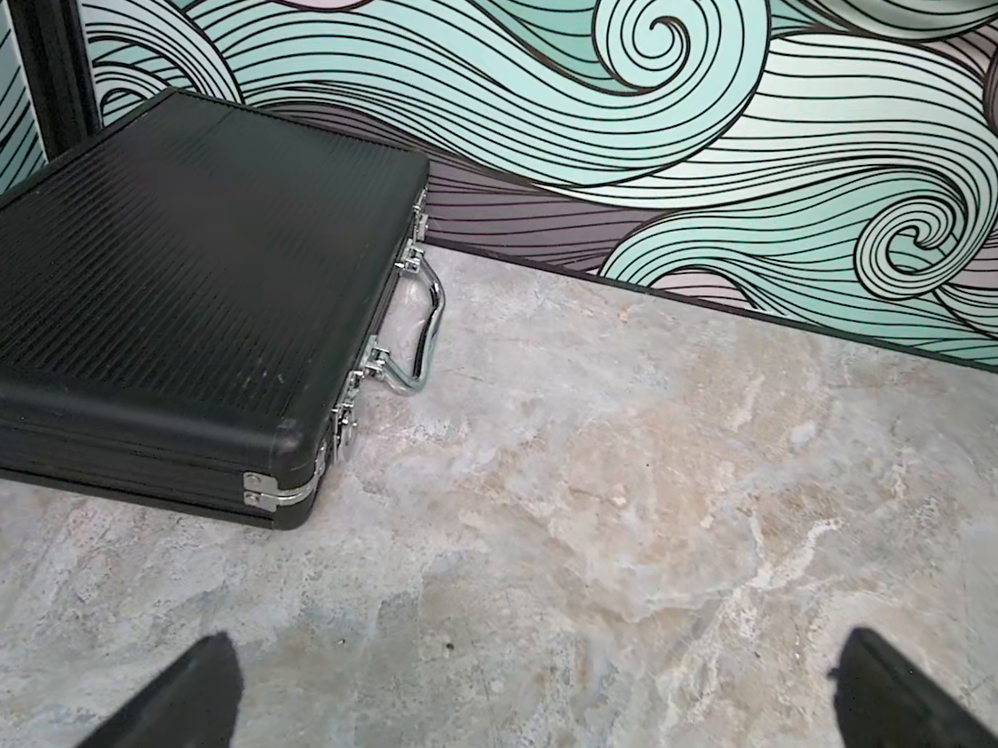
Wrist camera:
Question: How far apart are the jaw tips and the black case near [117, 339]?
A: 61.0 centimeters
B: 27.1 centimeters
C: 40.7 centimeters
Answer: B

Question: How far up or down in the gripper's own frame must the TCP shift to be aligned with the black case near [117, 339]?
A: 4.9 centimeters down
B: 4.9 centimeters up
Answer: A

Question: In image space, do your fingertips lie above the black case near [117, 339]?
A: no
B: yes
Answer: A

